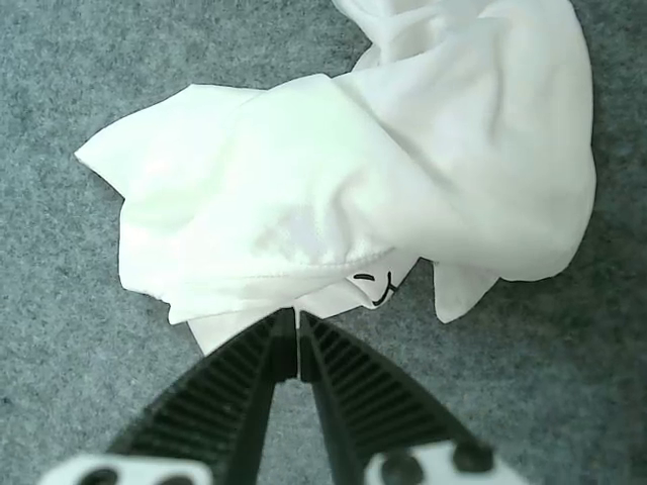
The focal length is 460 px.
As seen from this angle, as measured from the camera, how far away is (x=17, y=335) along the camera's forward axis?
0.262 metres

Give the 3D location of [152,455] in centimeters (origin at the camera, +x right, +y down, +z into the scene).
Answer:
(-2.8, 3.5, 7.5)

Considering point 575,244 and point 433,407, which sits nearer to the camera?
point 433,407

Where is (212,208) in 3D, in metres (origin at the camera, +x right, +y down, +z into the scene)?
(-0.051, -0.016, 0.213)

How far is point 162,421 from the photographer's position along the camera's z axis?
8.4 centimetres

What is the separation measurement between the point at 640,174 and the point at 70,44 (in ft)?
1.012

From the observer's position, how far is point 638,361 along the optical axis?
0.666 feet

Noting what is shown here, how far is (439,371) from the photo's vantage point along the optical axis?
218 millimetres

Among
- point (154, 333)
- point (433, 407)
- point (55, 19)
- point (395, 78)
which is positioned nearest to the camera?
point (433, 407)

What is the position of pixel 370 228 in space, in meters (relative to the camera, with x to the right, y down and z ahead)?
(0.019, -0.006, 0.181)

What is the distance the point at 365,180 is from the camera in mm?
176

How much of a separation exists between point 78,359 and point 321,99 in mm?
194

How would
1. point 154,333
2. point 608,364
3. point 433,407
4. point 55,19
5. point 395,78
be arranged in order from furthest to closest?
point 55,19, point 154,333, point 608,364, point 395,78, point 433,407

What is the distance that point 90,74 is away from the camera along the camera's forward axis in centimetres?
26.2

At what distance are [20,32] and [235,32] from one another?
0.453 ft

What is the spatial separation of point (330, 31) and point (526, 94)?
0.107 m

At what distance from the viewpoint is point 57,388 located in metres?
0.256

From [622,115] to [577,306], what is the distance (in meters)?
0.090

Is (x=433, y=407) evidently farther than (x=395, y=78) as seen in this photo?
No

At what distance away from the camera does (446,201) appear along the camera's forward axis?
17.6cm

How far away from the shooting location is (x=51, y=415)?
256mm

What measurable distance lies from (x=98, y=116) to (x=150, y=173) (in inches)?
2.47

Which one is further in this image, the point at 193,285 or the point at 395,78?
the point at 193,285
